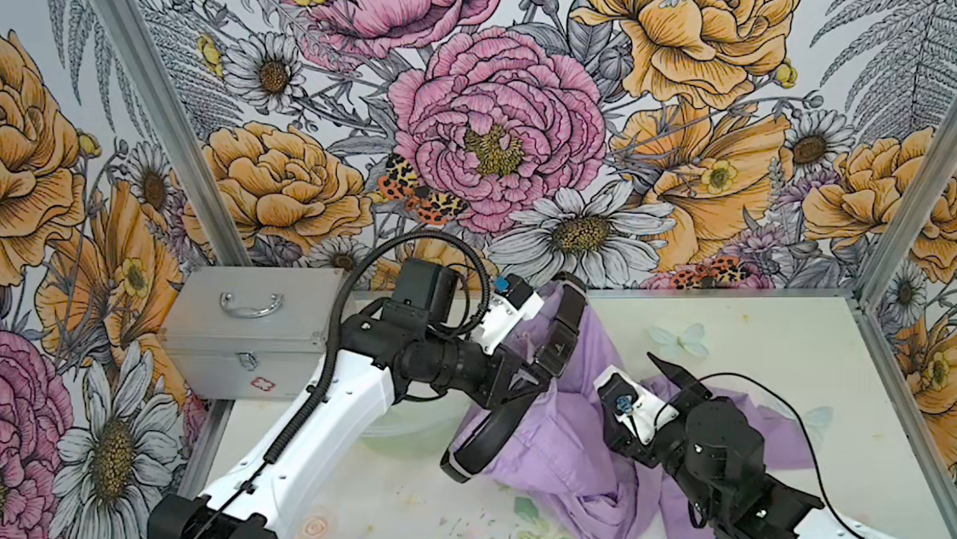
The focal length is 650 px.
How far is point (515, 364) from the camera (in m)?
0.71
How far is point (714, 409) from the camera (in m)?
0.62
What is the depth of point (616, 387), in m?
0.66
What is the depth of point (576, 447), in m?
0.79
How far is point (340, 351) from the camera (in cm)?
58.2
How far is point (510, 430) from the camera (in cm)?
77.9
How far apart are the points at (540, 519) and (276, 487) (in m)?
0.53
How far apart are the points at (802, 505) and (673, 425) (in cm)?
15.4
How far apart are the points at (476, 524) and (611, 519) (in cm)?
22.7
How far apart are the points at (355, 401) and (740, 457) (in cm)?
34.3
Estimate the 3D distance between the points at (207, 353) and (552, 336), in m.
0.56
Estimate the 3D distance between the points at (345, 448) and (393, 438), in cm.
50.9
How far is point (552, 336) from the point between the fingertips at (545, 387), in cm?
6.5
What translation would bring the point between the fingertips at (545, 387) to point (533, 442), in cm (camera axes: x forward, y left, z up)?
-1.9, 1.5, -6.4
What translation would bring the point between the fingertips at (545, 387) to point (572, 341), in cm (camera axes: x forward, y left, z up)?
3.4, -3.4, 5.8
